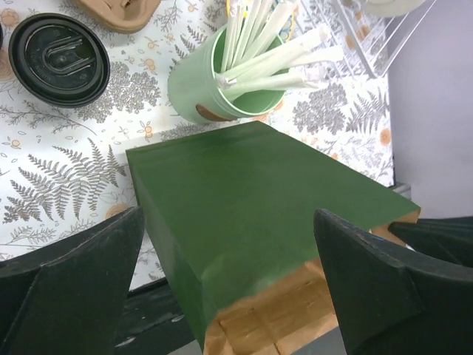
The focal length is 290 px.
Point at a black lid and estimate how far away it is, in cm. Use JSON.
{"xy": [60, 62], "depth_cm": 27.7}
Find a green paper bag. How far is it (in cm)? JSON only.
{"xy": [230, 196], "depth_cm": 27.3}
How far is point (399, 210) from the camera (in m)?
0.255
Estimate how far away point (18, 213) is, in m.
0.361
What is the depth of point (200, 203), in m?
0.263
